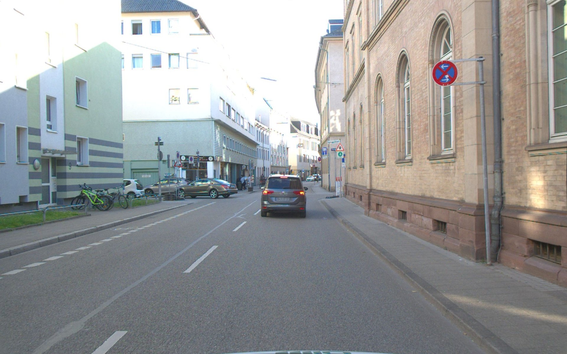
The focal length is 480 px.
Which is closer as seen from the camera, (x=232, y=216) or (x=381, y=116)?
(x=381, y=116)

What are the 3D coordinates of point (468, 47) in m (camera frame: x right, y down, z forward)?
(3.20, -2.15, 8.47)

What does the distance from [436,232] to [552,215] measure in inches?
147

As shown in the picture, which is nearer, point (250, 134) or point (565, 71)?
point (565, 71)

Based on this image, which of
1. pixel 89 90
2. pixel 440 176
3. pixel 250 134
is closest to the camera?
pixel 440 176

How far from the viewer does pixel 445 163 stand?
9.91 meters

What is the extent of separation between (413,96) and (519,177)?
16.0ft

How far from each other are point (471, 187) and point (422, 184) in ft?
10.1

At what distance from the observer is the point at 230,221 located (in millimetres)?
16452

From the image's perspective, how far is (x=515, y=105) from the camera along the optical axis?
7.61 m

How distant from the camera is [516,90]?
7.57 m

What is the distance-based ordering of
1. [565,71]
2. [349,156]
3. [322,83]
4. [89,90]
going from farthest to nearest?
[322,83], [349,156], [89,90], [565,71]

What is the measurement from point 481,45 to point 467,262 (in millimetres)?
3509

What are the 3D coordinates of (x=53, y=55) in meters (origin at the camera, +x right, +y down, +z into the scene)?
(-10.24, -4.93, 20.76)

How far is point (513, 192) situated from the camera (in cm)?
776

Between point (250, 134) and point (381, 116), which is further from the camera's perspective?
point (250, 134)

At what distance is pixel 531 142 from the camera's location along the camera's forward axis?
712 cm

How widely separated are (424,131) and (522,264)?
4618mm

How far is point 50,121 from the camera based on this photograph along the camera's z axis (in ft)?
69.0

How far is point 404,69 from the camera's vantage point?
13360 millimetres

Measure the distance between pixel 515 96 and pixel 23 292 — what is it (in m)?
7.83

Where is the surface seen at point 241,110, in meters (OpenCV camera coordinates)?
(-6.08, -7.86, 62.09)

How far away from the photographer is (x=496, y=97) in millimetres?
8057
